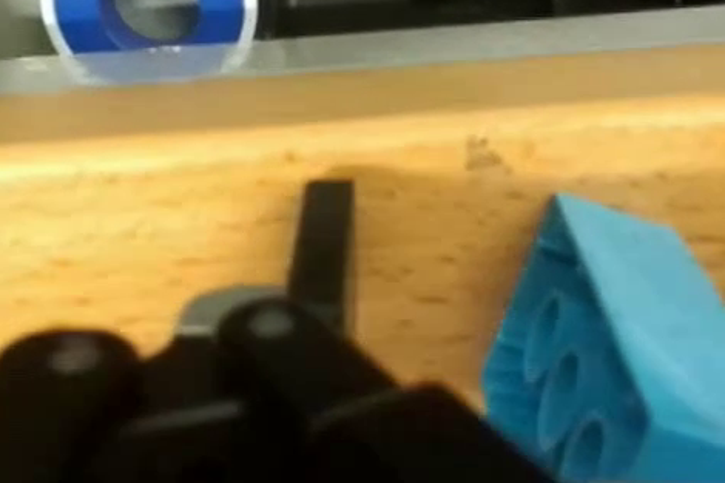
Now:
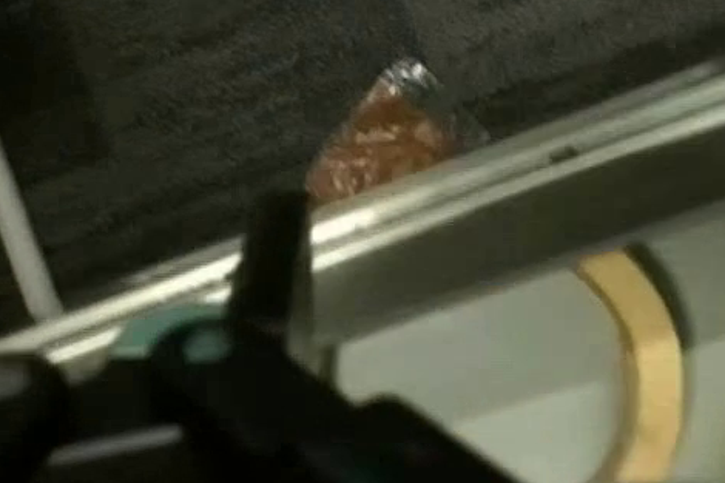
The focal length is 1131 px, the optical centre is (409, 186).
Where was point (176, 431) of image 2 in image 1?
on the gripper
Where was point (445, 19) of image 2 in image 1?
out of view
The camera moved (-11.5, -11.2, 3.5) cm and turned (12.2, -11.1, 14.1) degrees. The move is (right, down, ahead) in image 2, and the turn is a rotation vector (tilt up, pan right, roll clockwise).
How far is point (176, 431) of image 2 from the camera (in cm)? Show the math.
In image 1: it moves with the camera, so can't triangulate
Estimated depth ≈ 10.9 cm
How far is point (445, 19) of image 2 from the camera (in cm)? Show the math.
In image 1: out of view, so can't triangulate
Estimated depth ≈ 119.7 cm
